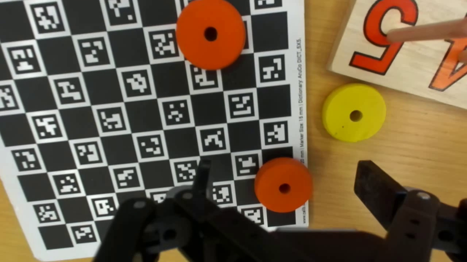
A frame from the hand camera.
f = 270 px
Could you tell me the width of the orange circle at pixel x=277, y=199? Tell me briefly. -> I'd say 3.7 cm.
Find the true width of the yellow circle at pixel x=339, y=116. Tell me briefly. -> I'd say 3.8 cm.
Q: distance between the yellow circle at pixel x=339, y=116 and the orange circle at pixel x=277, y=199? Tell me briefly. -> Straight line: 6.5 cm.
